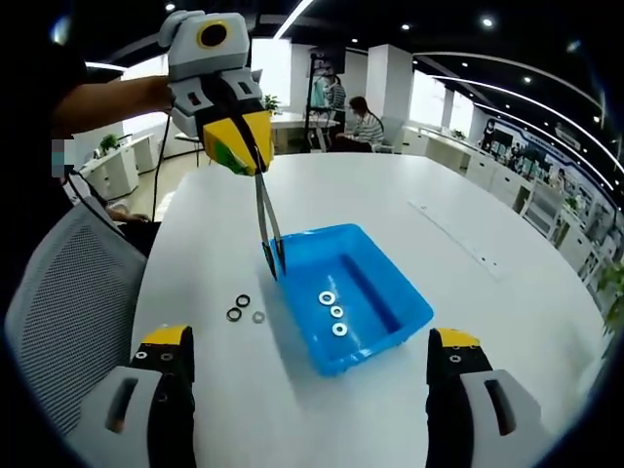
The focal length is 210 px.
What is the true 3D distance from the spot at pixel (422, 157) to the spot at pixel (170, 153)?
451.3cm
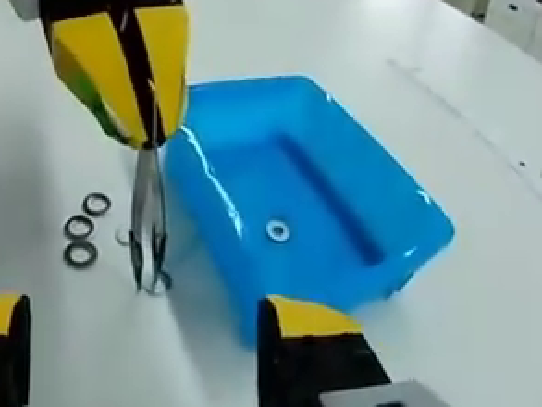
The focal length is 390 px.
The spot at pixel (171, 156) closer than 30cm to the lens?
yep
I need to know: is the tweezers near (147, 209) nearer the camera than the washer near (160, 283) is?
yep
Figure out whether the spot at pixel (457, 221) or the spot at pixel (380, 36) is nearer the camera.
the spot at pixel (457, 221)
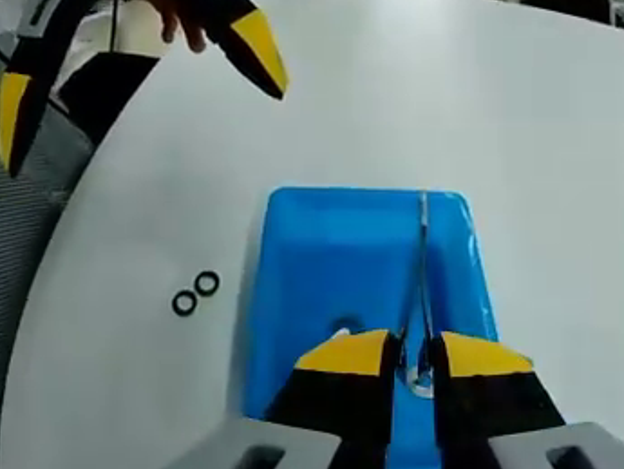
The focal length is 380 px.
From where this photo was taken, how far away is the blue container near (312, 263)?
26.3cm
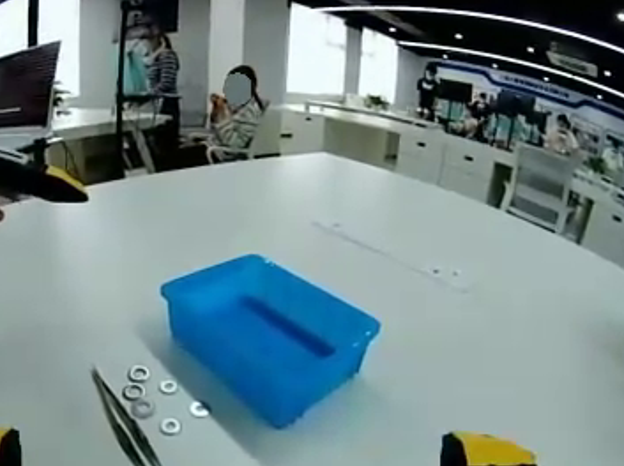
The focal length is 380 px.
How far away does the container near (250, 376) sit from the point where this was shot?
25.6cm
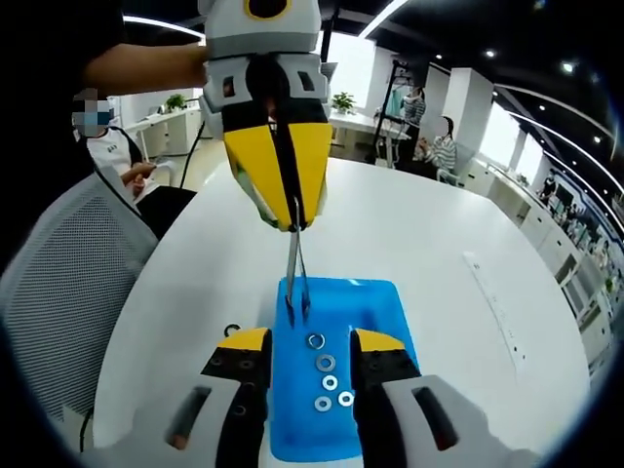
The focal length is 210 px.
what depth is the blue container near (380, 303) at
21.6cm
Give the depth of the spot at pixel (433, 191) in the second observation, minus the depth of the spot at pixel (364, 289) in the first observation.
6.4cm
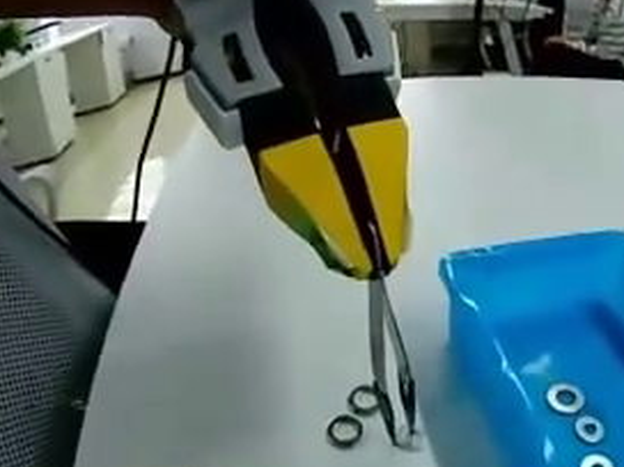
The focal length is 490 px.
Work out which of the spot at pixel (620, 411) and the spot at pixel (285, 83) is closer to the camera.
the spot at pixel (285, 83)
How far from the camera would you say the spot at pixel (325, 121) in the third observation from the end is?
325.8cm
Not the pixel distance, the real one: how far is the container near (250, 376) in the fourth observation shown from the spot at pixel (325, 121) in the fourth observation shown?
320.6cm
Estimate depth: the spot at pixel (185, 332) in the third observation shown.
23.9cm
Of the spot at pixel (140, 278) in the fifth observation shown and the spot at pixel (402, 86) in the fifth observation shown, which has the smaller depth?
the spot at pixel (140, 278) in the fifth observation shown
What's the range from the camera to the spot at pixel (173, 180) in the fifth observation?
90.6cm
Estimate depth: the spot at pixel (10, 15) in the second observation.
38.9cm
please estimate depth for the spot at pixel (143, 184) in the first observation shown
238.7cm
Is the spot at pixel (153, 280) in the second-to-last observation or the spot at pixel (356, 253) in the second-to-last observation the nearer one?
the spot at pixel (153, 280) in the second-to-last observation
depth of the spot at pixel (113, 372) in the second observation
16.1cm
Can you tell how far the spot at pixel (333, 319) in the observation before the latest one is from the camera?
22.2cm
